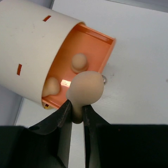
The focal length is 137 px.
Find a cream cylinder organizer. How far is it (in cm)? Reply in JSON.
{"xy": [15, 45], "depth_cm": 24.9}
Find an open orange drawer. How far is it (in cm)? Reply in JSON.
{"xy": [90, 43], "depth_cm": 31.0}
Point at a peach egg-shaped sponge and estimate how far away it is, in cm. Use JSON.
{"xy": [85, 88], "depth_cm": 11.2}
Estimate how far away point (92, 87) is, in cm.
11.2
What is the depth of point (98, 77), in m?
0.117
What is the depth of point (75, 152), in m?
0.462
